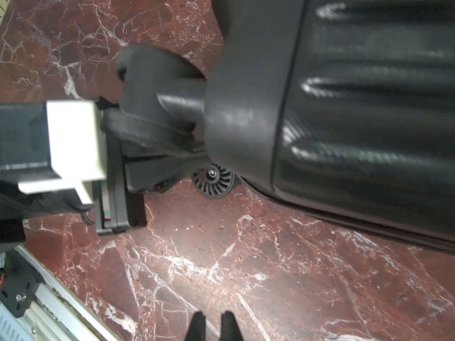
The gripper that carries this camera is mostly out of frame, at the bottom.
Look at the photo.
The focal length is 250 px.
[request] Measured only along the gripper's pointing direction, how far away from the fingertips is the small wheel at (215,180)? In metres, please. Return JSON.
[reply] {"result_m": 0.209}
